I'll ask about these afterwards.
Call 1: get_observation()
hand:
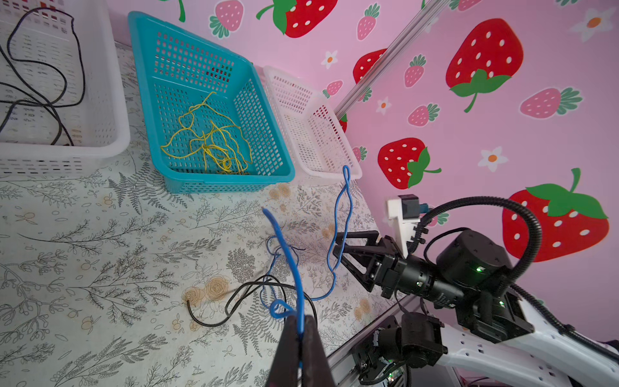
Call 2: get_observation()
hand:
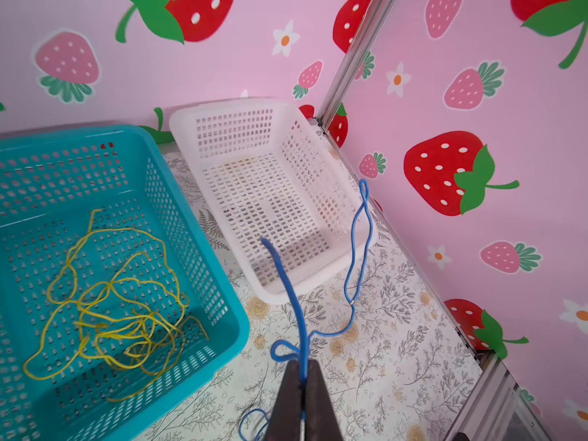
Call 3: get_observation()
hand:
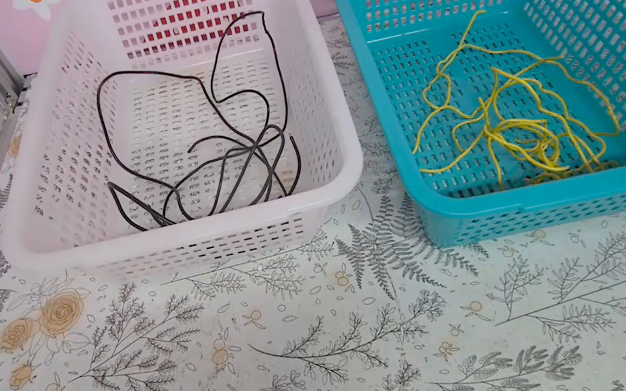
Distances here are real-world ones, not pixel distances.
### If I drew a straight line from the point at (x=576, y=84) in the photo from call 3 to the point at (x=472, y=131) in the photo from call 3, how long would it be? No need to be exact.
approximately 12 cm

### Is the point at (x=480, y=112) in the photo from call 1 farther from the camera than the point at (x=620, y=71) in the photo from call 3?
yes

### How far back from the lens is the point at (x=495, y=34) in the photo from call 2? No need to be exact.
approximately 40 cm

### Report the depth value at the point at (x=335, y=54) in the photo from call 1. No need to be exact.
approximately 73 cm

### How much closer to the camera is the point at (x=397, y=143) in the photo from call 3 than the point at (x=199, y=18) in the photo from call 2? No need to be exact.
8 cm

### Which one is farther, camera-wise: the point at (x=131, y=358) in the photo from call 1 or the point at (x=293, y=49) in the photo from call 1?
the point at (x=293, y=49) in the photo from call 1

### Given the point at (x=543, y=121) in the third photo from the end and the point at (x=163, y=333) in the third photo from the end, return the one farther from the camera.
the point at (x=543, y=121) in the third photo from the end

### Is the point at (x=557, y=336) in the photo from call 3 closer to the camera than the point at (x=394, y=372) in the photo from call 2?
yes

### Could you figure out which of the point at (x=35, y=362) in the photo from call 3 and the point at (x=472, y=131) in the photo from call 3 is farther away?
the point at (x=472, y=131) in the photo from call 3

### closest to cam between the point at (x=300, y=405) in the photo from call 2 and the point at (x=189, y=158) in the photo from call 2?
the point at (x=300, y=405) in the photo from call 2

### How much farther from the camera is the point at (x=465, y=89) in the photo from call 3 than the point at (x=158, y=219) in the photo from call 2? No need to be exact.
6 cm

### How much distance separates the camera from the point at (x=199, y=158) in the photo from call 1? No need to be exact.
approximately 46 cm

